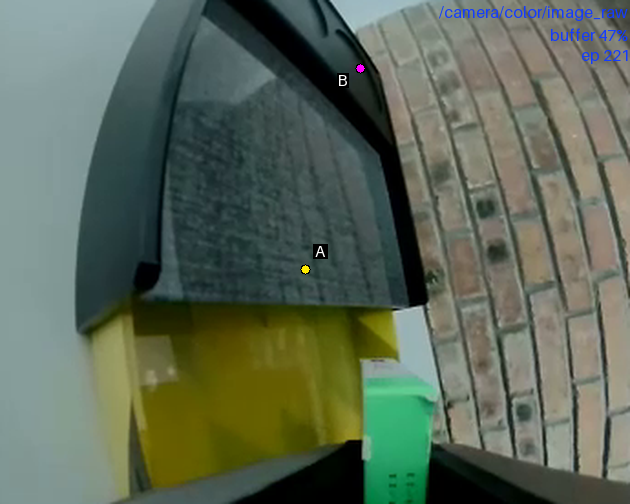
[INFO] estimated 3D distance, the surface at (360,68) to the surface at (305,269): 8.3 inches.
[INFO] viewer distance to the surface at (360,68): 9.2 inches.
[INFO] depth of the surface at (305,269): 4.7 inches.
